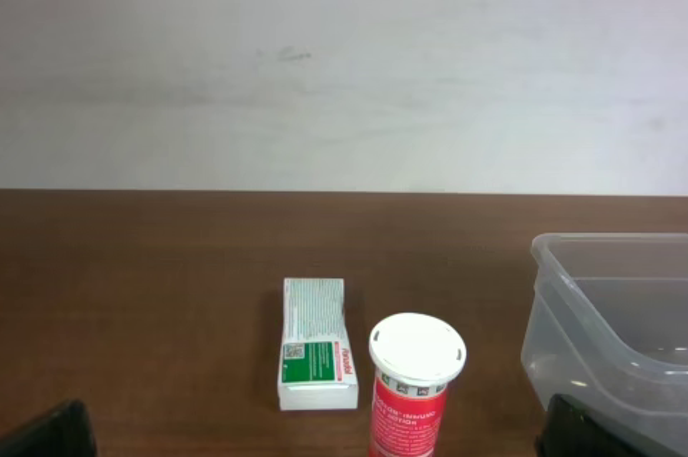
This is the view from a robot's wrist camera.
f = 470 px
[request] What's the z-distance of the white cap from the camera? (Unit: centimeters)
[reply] 16.3 cm
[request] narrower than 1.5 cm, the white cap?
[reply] no
